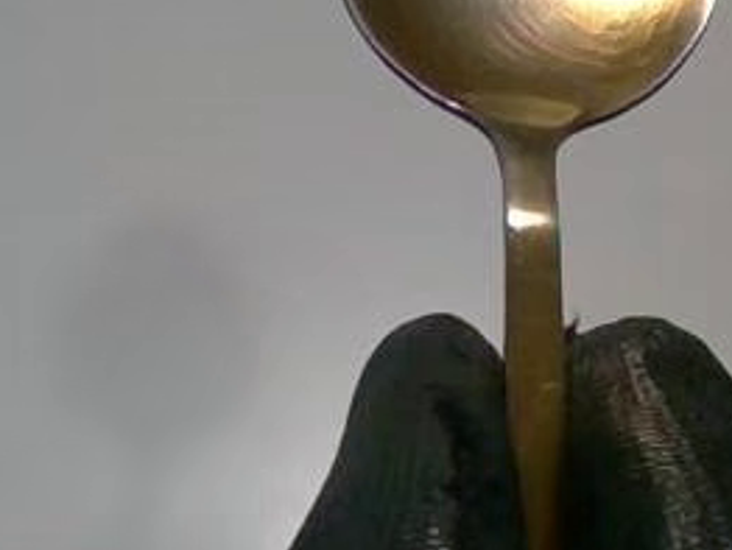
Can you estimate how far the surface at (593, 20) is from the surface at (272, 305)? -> 6.1 in
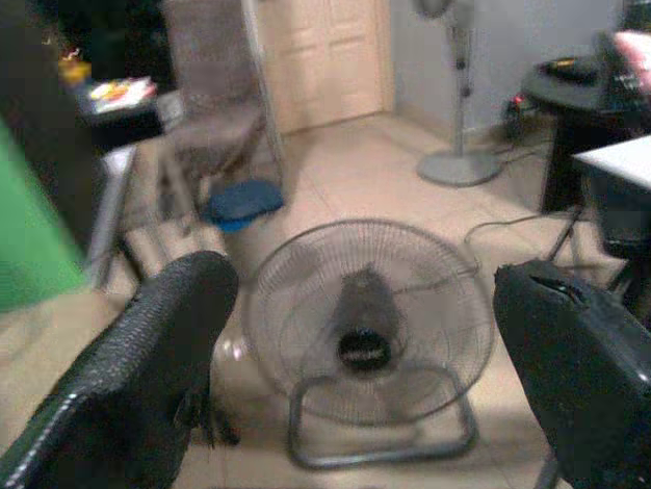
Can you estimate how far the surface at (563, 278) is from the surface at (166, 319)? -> 2.8 in
